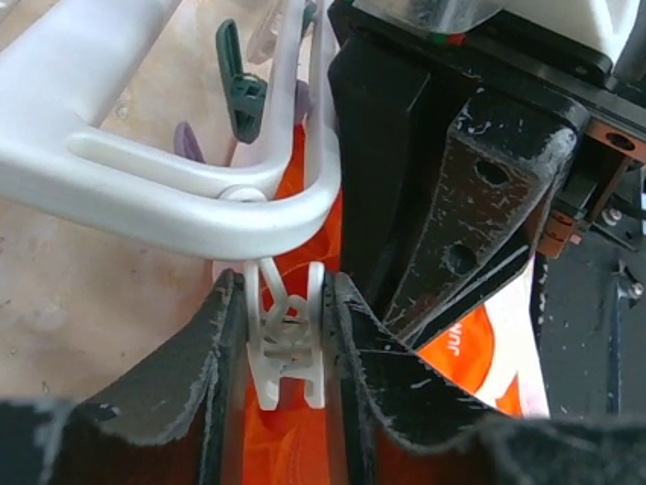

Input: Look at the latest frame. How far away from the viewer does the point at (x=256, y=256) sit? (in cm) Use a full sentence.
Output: The camera is separated from the point at (x=256, y=256) by 13.1 cm.
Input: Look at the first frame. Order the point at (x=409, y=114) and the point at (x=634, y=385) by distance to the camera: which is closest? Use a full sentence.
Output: Of the point at (x=634, y=385) and the point at (x=409, y=114), the one nearer the lens is the point at (x=409, y=114).
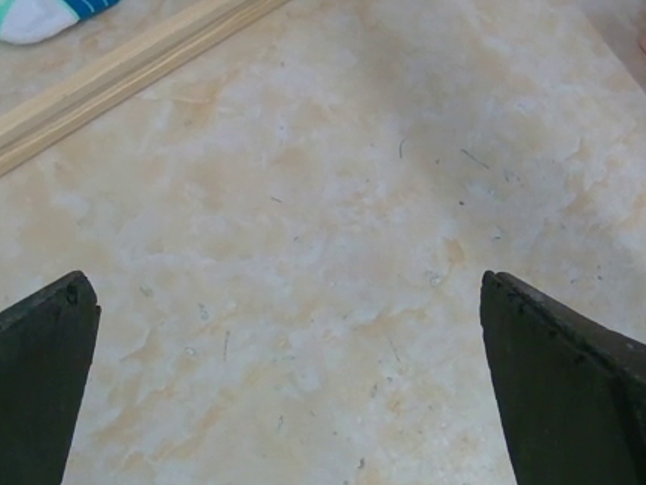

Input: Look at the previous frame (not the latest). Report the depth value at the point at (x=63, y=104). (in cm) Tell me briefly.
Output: The point at (x=63, y=104) is at a depth of 13.7 cm.
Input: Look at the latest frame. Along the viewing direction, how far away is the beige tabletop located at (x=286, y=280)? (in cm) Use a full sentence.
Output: The beige tabletop located at (x=286, y=280) appears at a camera distance of 42.8 cm.
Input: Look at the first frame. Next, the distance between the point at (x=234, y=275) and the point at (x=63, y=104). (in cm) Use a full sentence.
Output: The point at (x=234, y=275) and the point at (x=63, y=104) sit about 5.2 cm from each other.
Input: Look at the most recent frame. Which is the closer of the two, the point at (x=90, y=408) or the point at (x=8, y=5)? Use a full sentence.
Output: Of the two, the point at (x=90, y=408) and the point at (x=8, y=5), the one nearest the camera is the point at (x=90, y=408).
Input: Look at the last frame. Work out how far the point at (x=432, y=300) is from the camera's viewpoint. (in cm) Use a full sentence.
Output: The estimated depth of the point at (x=432, y=300) from the camera is 44.3 cm.
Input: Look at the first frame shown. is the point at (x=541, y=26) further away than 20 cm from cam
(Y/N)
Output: N
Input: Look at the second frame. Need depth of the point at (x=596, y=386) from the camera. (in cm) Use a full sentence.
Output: From the lens, the point at (x=596, y=386) is about 9.7 cm away.
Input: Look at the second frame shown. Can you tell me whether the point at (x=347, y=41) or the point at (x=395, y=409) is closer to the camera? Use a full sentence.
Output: For the point at (x=347, y=41) versus the point at (x=395, y=409), closer to the camera is the point at (x=395, y=409).
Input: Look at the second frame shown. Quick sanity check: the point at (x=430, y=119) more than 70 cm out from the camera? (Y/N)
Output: N
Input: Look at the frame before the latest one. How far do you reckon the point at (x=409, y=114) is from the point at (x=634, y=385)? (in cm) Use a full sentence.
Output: The real-world distance between the point at (x=409, y=114) and the point at (x=634, y=385) is approximately 35.9 cm.
